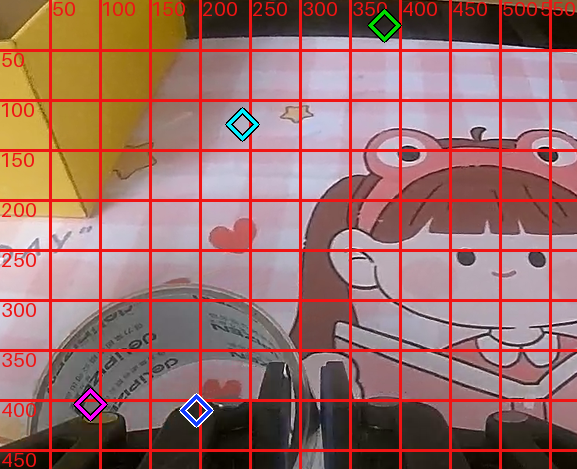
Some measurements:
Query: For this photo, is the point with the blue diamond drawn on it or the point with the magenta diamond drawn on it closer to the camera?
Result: The point with the blue diamond drawn on it.
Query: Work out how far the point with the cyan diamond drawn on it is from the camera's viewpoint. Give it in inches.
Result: 14.6 in.
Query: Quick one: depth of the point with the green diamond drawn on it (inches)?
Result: 18.4 in.
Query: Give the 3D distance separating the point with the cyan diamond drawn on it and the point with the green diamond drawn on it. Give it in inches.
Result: 7.2 in.
